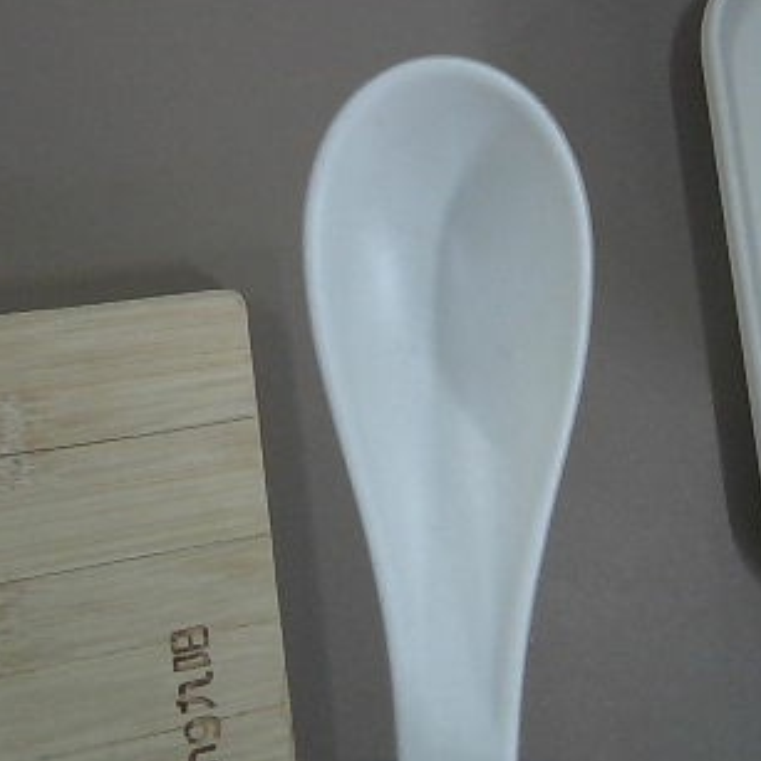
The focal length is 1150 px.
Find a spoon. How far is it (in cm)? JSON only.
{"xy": [447, 199], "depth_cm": 18.1}
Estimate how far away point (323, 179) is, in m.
0.178
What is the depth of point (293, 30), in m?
0.326
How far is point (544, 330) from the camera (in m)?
0.170
